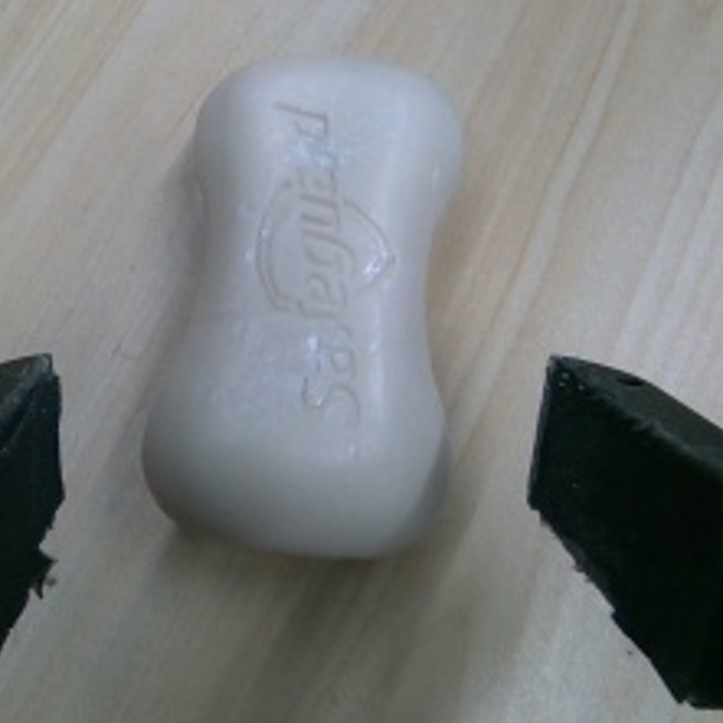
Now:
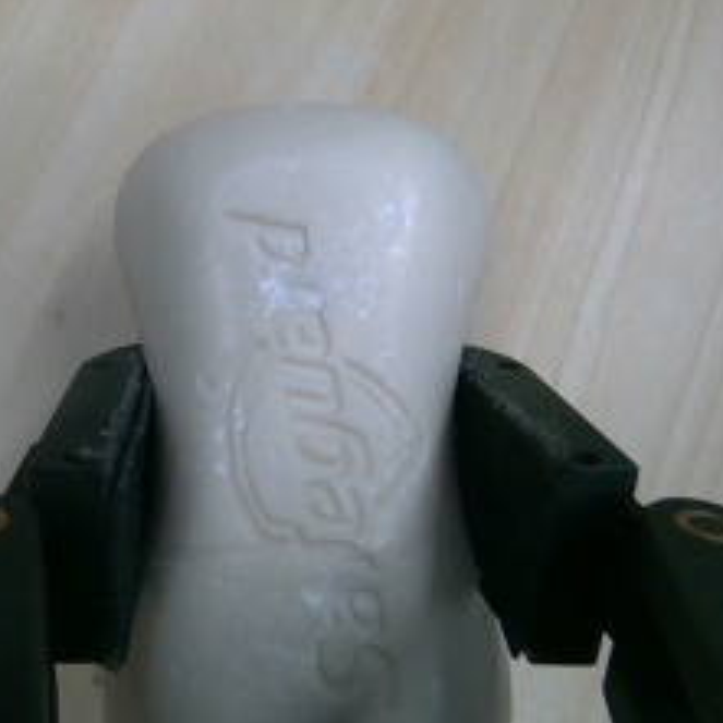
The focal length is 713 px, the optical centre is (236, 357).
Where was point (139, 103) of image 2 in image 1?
[164, 44]
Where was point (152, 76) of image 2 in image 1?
[176, 24]
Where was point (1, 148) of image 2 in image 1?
[50, 79]
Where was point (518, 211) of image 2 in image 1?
[488, 124]
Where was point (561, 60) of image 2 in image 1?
[529, 5]
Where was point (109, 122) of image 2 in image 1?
[139, 59]
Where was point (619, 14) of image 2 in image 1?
out of view
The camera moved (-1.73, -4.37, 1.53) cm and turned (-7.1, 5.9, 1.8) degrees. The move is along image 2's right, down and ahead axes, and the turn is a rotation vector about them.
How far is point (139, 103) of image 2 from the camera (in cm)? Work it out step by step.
In image 1: (164, 44)
Lens distortion: small
With the camera's turn undone = (164, 44) rotated by (7.1, -5.9, -1.8) degrees = (69, -71)
Parallax in y = -71 − 103 = -174 px
Pixels from centre = -71 − 357 = -428 px
Depth = (focal length × move down − pixels from centre × move ahead) / parallax = (713 × (-4.37) − (-428) × 1.53) / (-174) = (-3115.81 − (-654.84)) / (-174) = -2460.97 / (-174) = 14.1 cm
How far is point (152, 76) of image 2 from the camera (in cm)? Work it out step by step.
In image 1: (176, 24)
Lens distortion: small
With the camera's turn undone = (176, 24) rotated by (7.1, -5.9, -1.8) degrees = (81, -94)
Parallax in y = -94 − 76 = -170 px
Pixels from centre = -94 − 357 = -451 px
Depth = (focal length × move down − pixels from centre × move ahead) / parallax = (713 × (-4.37) − (-451) × 1.53) / (-170) = (-3115.81 − (-690.03)) / (-170) = -2425.78 / (-170) = 14.3 cm
